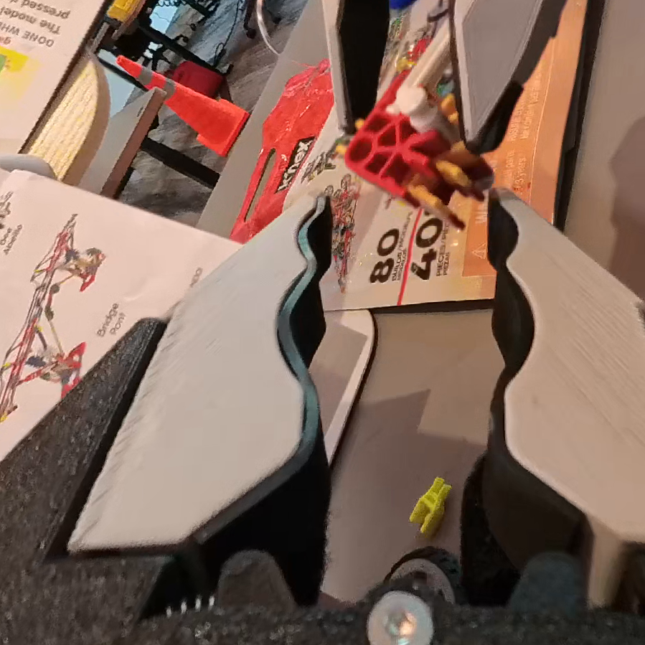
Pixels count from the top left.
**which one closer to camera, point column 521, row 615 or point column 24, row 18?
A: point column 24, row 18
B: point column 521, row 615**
B

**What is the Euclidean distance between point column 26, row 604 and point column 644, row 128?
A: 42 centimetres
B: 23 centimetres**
B

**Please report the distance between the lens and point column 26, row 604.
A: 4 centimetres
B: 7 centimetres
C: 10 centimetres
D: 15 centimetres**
B

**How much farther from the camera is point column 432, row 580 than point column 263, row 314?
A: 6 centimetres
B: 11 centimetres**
B

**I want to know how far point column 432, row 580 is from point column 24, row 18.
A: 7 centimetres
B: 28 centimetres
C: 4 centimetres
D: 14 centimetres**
B

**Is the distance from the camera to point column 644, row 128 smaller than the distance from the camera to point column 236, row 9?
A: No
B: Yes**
B

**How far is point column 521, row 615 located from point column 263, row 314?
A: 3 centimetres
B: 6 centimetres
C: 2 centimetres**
B

